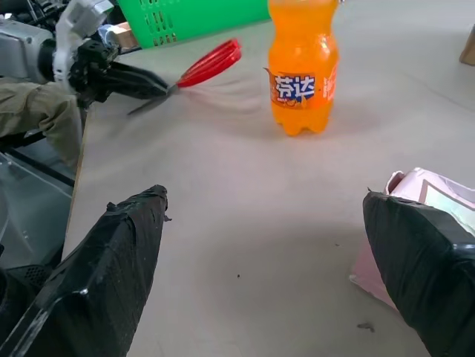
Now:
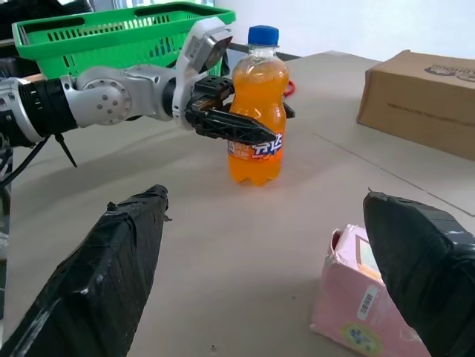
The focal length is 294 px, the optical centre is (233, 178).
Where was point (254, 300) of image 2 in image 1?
[291, 240]
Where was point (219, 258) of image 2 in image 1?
[262, 194]
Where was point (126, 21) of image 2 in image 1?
out of view
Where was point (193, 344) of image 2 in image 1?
[220, 271]
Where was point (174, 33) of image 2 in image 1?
out of view
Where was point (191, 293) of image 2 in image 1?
[228, 224]
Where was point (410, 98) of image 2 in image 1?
out of view
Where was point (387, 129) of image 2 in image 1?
out of view
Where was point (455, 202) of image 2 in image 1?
out of view
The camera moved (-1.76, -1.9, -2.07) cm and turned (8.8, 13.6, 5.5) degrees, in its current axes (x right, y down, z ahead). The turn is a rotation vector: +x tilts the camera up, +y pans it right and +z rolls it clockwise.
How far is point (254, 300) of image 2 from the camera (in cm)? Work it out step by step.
In image 1: (291, 240)
Lens distortion: small
Without the rotation = (291, 240) rotated by (-8.8, -13.6, -5.5) degrees = (229, 285)
Disparity in x = 229 − 254 = -25 px
Pixels from centre = 229 − 233 = -4 px
Depth = (focal length × move right − pixels from centre × move ahead) / disparity = (294 × (-1.76) − (-4) × (-2.07)) / (-25) = (-517.44 − 8.28) / (-25) = -525.72 / (-25) = 21.0 cm
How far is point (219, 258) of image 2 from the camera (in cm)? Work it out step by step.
In image 1: (262, 194)
Lens distortion: small
Without the rotation = (262, 194) rotated by (-8.8, -13.6, -5.5) degrees = (195, 241)
Disparity in x = 195 − 219 = -24 px
Pixels from centre = 195 − 233 = -38 px
Depth = (focal length × move right − pixels from centre × move ahead) / disparity = (294 × (-1.76) − (-38) × (-2.07)) / (-24) = (-517.44 − 78.66) / (-24) = -596.1 / (-24) = 24.8 cm
